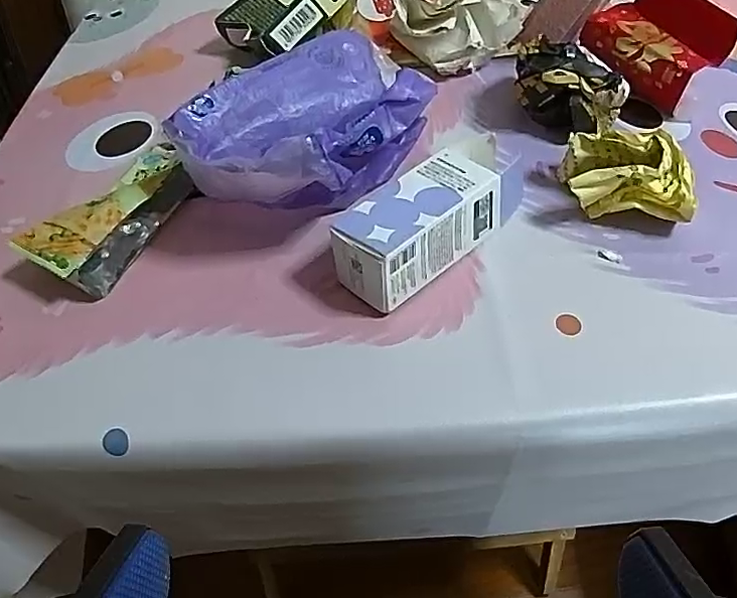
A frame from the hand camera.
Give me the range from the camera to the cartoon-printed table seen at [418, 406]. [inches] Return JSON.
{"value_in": 11.3}
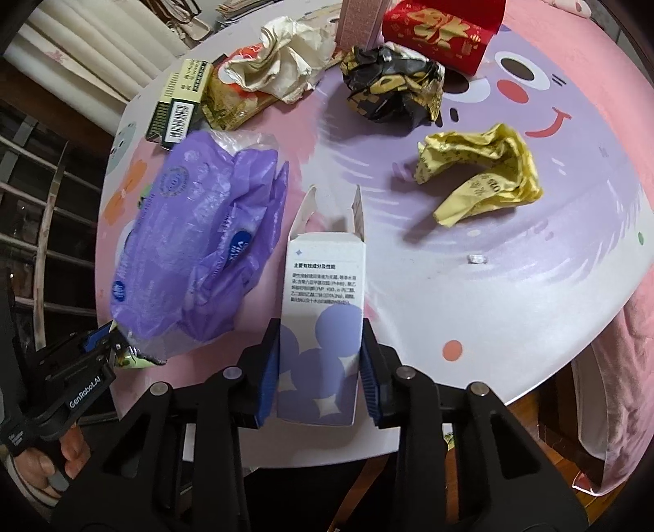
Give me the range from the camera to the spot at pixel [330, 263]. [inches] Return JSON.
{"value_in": 4.4}
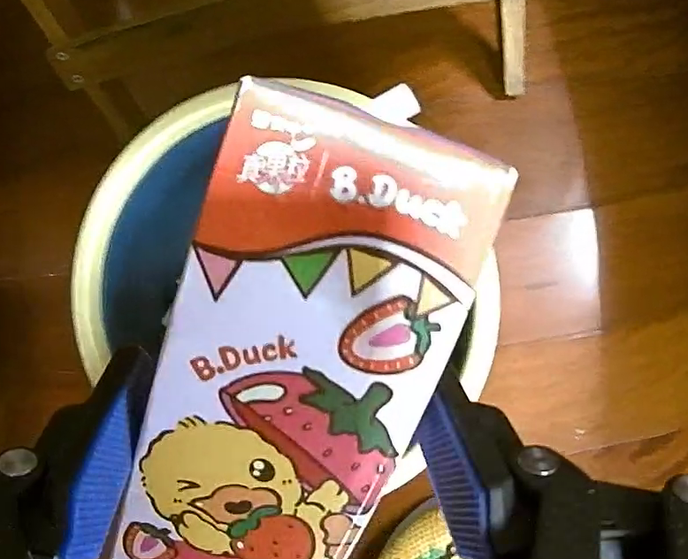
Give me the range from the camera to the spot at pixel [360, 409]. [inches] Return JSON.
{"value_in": 4.1}
